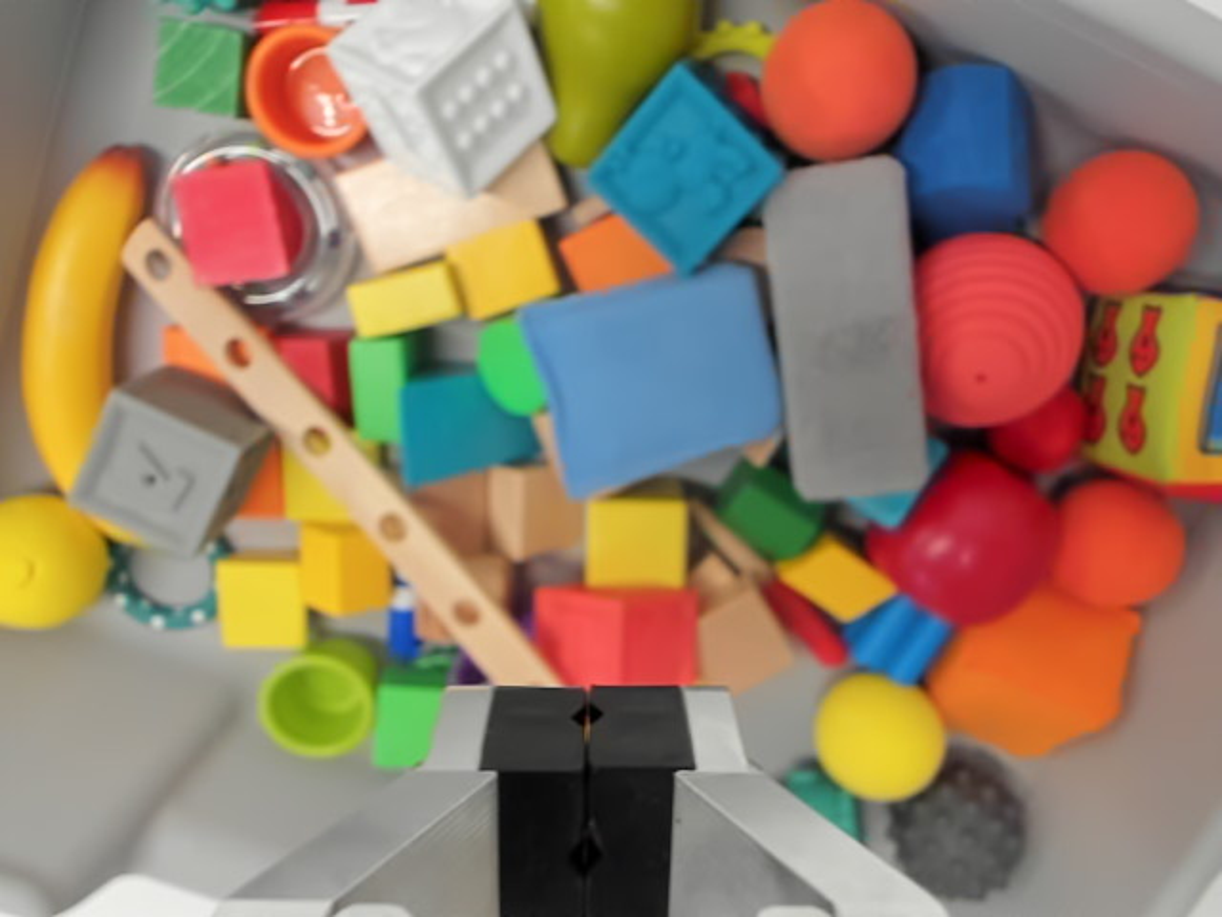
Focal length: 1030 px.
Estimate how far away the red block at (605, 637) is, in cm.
44.3
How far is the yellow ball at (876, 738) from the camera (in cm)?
44.6
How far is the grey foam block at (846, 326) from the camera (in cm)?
37.5
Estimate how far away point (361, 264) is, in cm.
44.0
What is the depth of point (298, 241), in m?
0.42
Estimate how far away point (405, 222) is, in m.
0.42
